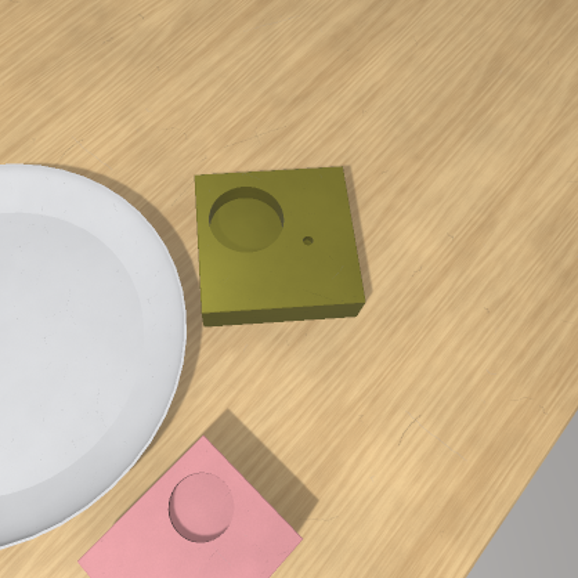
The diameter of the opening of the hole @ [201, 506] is 35 mm.
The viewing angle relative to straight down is 23°.
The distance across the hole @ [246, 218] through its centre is 49 mm.
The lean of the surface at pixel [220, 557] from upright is 90°.
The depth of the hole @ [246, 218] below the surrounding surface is 14 mm.
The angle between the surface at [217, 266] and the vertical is 90°.
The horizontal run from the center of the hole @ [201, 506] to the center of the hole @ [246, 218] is 177 mm.
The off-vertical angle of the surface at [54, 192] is 64°.
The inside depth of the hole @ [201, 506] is 6 mm.
